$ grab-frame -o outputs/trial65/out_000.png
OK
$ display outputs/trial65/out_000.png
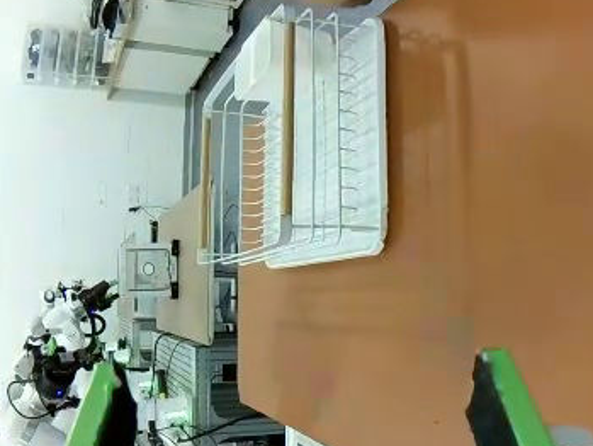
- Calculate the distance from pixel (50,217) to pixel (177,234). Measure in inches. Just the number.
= 136.9
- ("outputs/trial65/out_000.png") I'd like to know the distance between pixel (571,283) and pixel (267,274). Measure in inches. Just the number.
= 28.3
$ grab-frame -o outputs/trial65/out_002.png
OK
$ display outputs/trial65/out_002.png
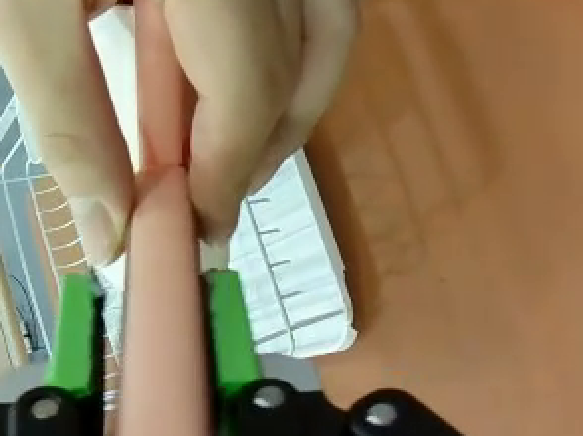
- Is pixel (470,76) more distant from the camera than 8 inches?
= Yes.
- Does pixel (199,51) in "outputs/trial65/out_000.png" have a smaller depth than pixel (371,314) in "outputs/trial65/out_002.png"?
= No.
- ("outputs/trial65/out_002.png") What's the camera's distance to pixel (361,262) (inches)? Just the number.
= 20.9
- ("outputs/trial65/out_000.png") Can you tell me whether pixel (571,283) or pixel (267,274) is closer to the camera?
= pixel (571,283)
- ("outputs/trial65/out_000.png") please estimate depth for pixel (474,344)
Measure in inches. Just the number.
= 23.2
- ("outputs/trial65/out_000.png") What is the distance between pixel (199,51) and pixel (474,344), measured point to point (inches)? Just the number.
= 207.5
